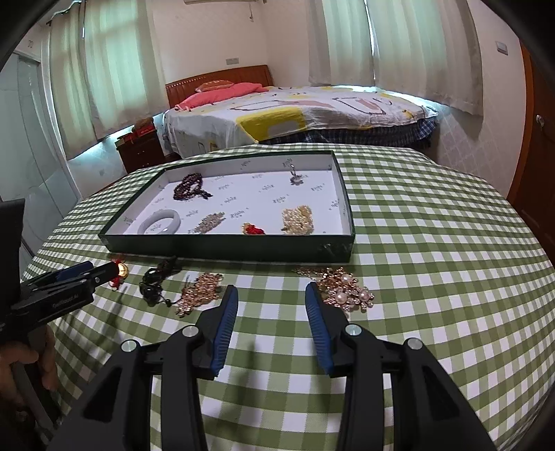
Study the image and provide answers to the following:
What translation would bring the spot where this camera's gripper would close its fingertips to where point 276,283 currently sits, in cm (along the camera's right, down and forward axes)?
(0.5, 0.4, 5.8)

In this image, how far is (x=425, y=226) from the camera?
211 millimetres

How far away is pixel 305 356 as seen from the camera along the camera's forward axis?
13.3 cm

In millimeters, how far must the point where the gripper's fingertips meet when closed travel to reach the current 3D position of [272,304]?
46

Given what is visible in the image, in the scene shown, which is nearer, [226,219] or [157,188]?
[226,219]

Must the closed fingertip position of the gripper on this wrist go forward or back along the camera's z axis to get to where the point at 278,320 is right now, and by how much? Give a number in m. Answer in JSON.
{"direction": "forward", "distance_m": 0.030}

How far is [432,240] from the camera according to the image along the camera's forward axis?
19.2cm

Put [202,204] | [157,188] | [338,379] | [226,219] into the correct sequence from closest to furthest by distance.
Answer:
[338,379]
[226,219]
[202,204]
[157,188]

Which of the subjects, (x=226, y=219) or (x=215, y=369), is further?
(x=226, y=219)

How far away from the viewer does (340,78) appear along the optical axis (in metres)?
1.42

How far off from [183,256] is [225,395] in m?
0.16

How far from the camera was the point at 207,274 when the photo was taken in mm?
195

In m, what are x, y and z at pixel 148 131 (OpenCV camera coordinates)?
(-1.225, -1.079, 1.693)

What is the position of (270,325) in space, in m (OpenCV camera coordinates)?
(0.000, 0.068, 0.157)

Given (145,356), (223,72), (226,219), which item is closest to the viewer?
(145,356)

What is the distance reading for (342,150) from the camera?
467 millimetres

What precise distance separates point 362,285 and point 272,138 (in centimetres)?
53.4

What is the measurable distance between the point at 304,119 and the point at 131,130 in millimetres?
2118

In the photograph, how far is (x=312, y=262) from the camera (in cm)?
19.9

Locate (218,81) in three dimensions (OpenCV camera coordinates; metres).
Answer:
(-0.559, -1.684, 1.771)

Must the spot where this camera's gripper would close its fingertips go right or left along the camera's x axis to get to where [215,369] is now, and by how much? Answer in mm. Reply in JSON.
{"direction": "left", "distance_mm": 20}

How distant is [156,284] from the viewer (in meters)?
0.20

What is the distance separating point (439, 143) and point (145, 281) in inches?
70.85

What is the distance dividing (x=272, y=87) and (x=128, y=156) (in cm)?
188.0

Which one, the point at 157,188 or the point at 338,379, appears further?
the point at 157,188

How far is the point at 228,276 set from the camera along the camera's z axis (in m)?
0.20

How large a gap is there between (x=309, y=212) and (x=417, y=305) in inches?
5.58
